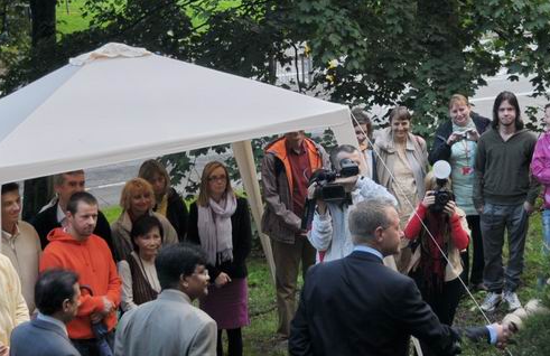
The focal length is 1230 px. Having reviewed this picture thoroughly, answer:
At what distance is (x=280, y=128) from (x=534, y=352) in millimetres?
4724

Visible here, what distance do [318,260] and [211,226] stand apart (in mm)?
1109

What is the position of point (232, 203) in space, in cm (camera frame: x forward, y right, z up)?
(963, -33, -20)

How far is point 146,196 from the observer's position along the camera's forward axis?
360 inches

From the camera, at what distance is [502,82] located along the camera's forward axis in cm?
2656

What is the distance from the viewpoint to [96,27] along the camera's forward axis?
13432 mm

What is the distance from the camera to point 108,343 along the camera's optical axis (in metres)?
8.50

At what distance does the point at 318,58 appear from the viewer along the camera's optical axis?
434 inches

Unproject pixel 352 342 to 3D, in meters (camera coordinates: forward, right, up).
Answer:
(5.53, 0.35, -0.74)

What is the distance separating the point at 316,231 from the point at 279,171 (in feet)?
5.67

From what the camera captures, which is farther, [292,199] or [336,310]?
[292,199]

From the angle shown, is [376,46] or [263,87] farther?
[376,46]

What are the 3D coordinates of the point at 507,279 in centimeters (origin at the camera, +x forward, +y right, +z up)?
(1062, 203, -88)

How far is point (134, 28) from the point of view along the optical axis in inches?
515

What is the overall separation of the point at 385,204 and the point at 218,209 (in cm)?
406

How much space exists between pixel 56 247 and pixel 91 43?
16.7 feet

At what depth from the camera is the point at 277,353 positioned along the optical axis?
10601mm

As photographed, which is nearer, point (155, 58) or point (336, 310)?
point (336, 310)

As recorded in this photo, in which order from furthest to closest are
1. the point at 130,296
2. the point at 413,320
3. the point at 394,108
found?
the point at 394,108 → the point at 130,296 → the point at 413,320

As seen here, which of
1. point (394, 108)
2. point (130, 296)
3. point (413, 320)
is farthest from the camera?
point (394, 108)

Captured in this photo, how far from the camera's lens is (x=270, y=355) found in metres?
10.6

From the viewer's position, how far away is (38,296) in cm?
595

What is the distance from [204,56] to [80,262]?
4.63 meters
